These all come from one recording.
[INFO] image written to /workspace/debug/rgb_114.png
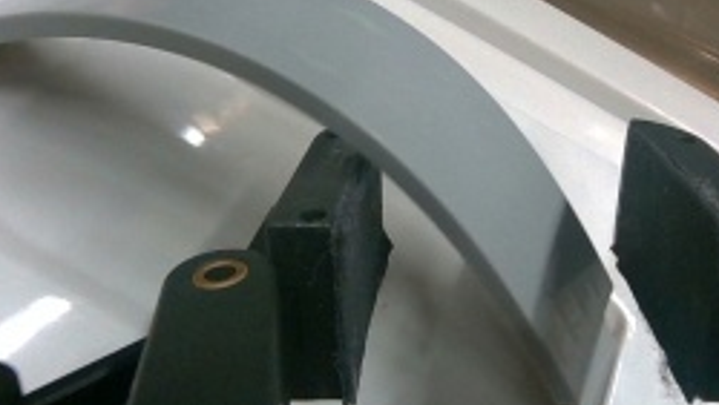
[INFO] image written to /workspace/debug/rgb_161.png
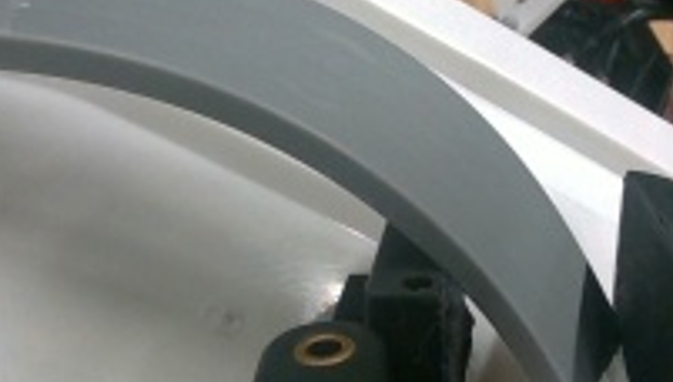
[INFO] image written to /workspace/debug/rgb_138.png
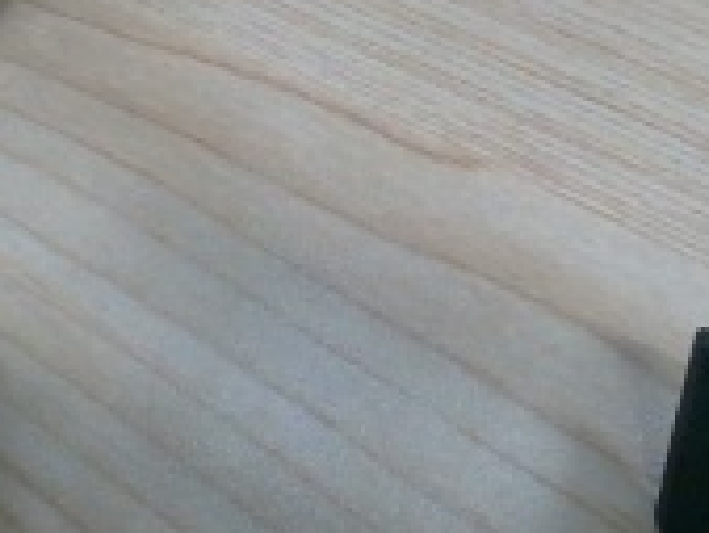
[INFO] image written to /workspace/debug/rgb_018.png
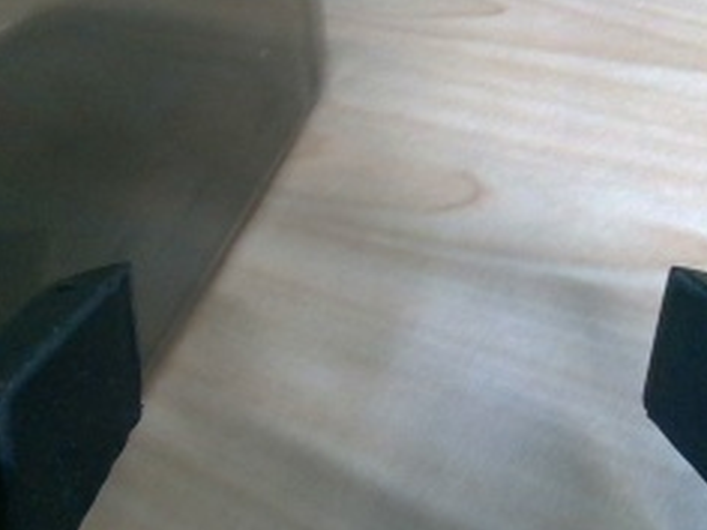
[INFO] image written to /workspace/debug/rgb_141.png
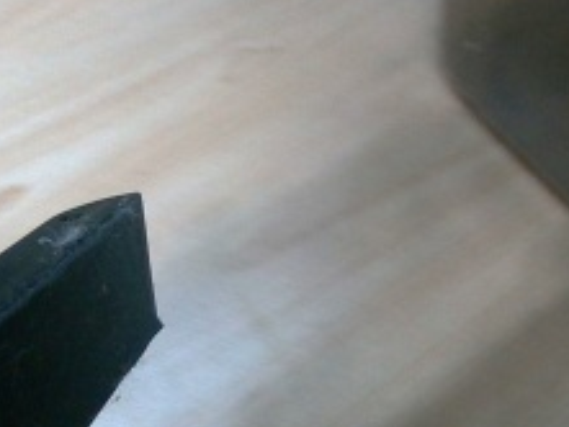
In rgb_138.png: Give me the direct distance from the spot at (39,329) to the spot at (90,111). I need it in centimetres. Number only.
3.5
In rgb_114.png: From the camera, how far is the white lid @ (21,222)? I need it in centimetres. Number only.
11.4
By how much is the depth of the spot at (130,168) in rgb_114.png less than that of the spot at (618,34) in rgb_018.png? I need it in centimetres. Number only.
5.3
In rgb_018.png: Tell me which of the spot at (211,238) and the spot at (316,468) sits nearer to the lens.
spot at (316,468)
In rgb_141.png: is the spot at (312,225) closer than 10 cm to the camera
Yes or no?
No
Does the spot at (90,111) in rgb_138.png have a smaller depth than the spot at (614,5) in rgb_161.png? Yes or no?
Yes
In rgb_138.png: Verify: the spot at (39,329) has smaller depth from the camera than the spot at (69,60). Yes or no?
Yes
